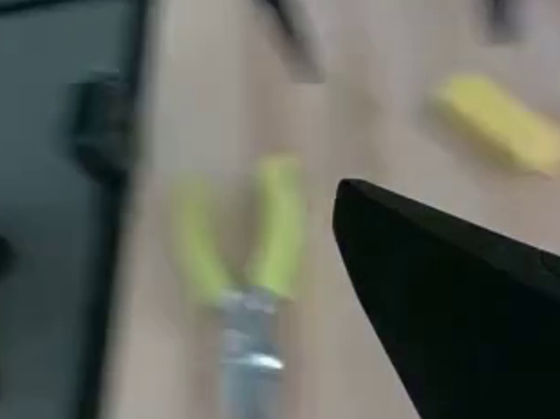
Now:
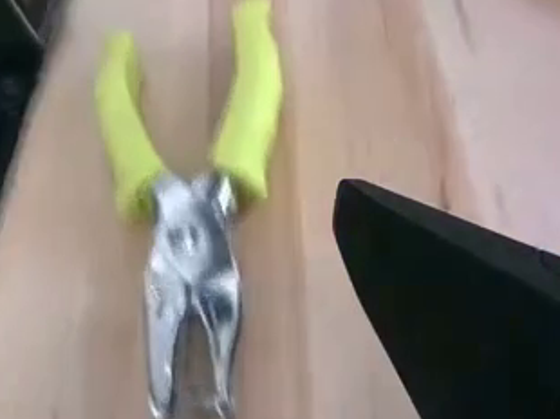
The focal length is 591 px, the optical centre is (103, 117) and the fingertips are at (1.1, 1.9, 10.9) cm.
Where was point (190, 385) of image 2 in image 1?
[252, 415]
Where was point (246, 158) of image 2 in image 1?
[279, 281]
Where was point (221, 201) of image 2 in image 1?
[264, 308]
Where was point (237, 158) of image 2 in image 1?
[274, 281]
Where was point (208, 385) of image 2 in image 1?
[263, 416]
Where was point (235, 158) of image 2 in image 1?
[273, 282]
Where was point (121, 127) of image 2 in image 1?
[195, 254]
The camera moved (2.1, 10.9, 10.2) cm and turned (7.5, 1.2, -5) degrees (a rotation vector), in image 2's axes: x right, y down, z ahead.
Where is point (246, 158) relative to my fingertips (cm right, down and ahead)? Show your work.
Match in image 1: (279, 281)
Lens distortion: small
Without the rotation = (279, 281) rotated by (-7.5, -1.2, 5) degrees = (255, 382)
Parallax in y = 382 - 158 = 224 px
Pixels from centre = 382 - 117 = 265 px
Depth = (focal length × move down - pixels from centre × move ahead) / parallax = (591 × 10.9 - 265 × 10.2) / 224 = (6441.9 - 2703) / 224 = 3738.9 / 224 = 16.7 cm
Right of the camera = (x - centre x) × depth / focal length = (246 - 103) × 16.7 / 591 = 4.0 cm
Down from the camera = (y - centre y) × depth / focal length = (158 - 117) × 16.7 / 591 = 1.2 cm
Offset = (right, down, depth) - fingertips = (4.0, 1.2, 16.7) - (1.1, 1.9, 10.9) = (2.9, -0.7, 5.8) cm
If I closed now, would that point be between the fingertips? no
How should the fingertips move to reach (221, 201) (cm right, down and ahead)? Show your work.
Match in image 1: (264, 308)
Lens distortion: small
Without the rotation = (264, 308) rotated by (-7.5, -1.2, 5) degrees = (238, 410)
Parallax in y = 410 - 201 = 209 px
Pixels from centre = 410 - 117 = 293 px
Depth = (focal length × move down - pixels from centre × move ahead) / parallax = (591 × 10.9 - 293 × 10.2) / 209 = (6441.9 - 2988.6) / 209 = 3453.3 / 209 = 16.5 cm
Right of the camera = (x - centre x) × depth / focal length = (221 - 103) × 16.5 / 591 = 3.3 cm
Down from the camera = (y - centre y) × depth / focal length = (201 - 117) × 16.5 / 591 = 2.3 cm
Offset = (right, down, depth) - fingertips = (3.3, 2.3, 16.5) - (1.1, 1.9, 10.9) = (2.2, 0.4, 5.6) cm
If I closed now, would that point be between the fingertips? no
